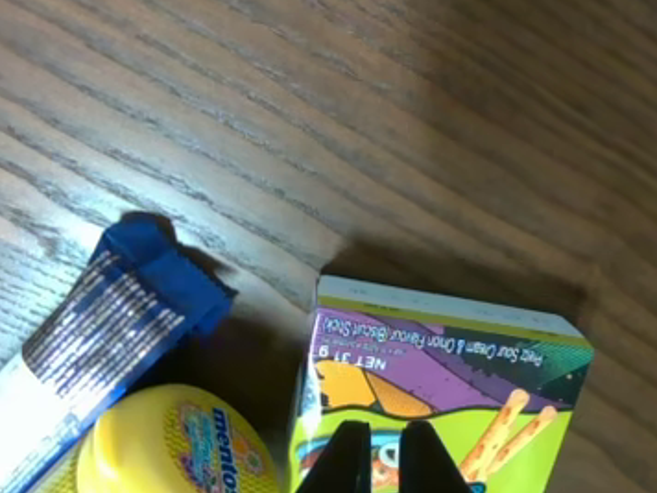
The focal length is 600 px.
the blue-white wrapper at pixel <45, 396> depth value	170 mm
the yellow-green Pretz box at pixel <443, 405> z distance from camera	165 mm
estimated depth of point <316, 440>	167 mm
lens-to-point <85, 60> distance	166 mm
